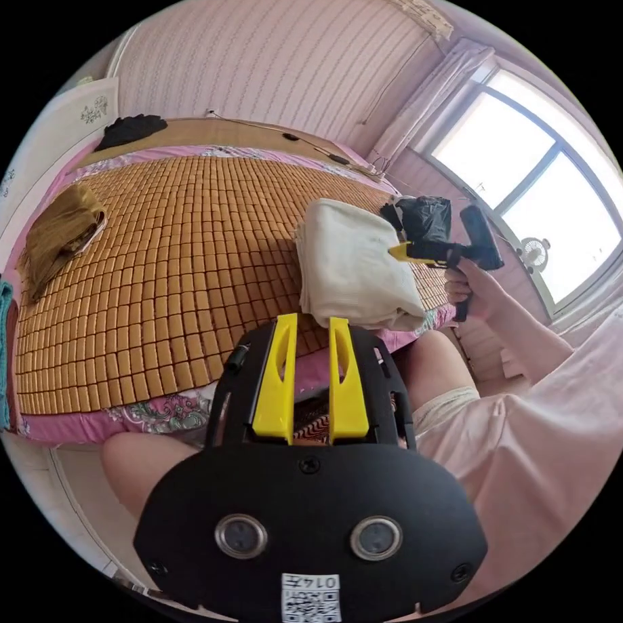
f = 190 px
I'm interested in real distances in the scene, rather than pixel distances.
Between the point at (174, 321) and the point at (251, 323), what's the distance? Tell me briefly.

Looks like 12.3 centimeters.

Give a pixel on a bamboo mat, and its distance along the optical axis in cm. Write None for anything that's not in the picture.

(185, 254), 30.7 centimeters

